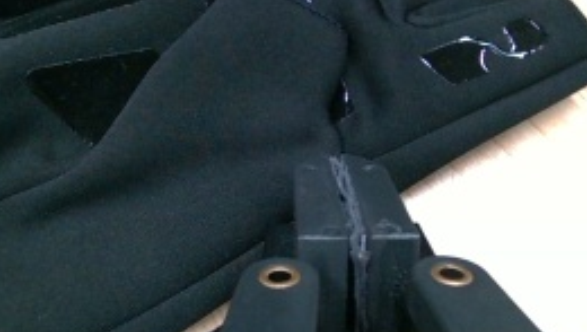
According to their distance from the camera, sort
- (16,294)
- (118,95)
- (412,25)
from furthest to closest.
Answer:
(412,25) → (118,95) → (16,294)

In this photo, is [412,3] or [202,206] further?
[412,3]

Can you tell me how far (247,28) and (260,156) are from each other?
3.6cm

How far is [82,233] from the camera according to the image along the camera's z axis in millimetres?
110

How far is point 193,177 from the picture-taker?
120 mm

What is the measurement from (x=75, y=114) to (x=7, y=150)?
0.018m

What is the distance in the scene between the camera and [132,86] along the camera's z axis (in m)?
0.125

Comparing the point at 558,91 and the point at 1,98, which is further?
the point at 558,91

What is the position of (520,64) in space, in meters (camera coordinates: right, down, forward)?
(0.064, -0.029, 0.137)

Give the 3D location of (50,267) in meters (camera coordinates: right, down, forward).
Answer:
(-0.053, 0.022, 0.107)

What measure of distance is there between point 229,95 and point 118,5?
39mm

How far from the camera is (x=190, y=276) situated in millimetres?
109

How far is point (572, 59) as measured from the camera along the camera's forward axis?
0.141 metres

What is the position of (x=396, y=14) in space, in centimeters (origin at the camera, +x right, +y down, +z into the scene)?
(3.1, -4.5, 14.5)

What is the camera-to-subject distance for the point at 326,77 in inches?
5.33

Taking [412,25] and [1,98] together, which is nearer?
[1,98]

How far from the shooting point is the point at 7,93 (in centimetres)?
11.7

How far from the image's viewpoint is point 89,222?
4.42 inches

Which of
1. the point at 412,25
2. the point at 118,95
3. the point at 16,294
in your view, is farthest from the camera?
the point at 412,25

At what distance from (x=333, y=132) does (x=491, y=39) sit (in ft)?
0.181

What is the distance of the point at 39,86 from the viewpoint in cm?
12.1

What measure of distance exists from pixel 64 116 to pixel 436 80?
0.322 feet

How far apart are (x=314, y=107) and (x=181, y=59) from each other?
37mm
